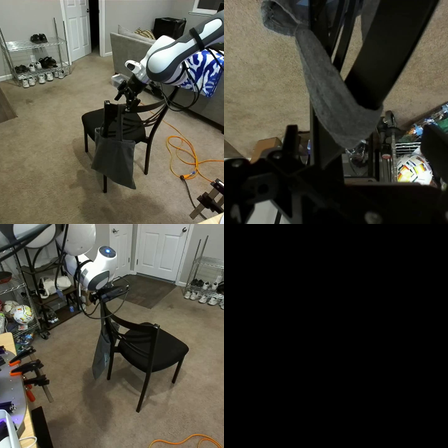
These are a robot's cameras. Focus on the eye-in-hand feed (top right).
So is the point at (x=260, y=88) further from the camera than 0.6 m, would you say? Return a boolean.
True
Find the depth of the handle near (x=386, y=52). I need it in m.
0.128 m
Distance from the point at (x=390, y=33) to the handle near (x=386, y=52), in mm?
10 mm
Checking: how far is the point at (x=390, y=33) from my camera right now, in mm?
125 mm
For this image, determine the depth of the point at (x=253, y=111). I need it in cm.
161.4 cm
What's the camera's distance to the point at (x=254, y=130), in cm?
181.4 cm
